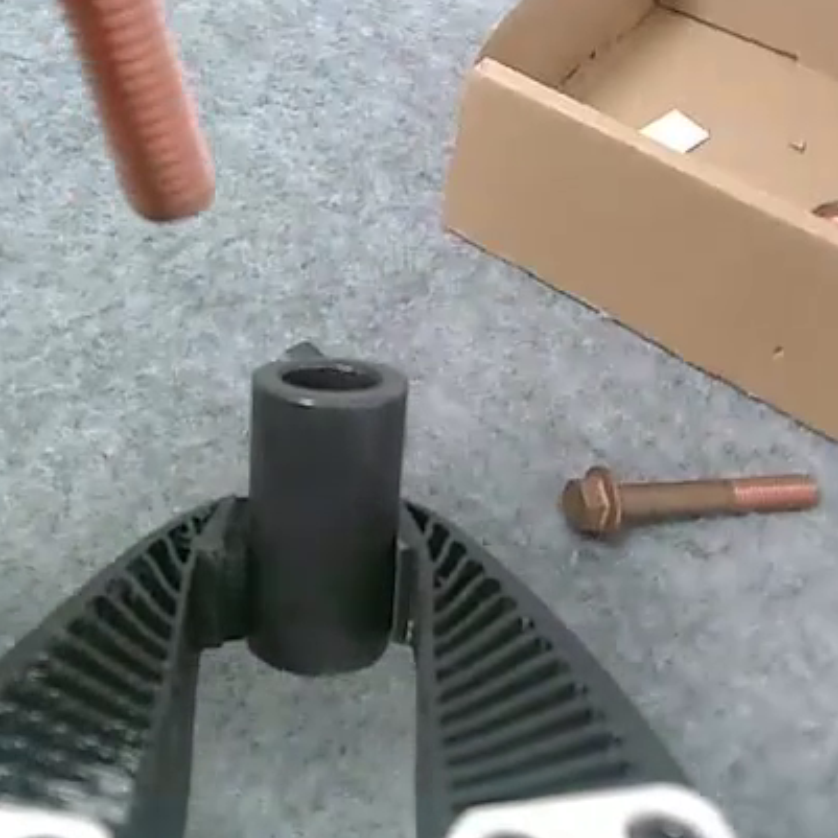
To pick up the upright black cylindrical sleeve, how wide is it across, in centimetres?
Approx. 1.9 cm.
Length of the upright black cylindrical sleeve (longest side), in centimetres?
Approx. 4.2 cm.
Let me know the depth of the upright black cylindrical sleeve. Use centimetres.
Approx. 11.5 cm.
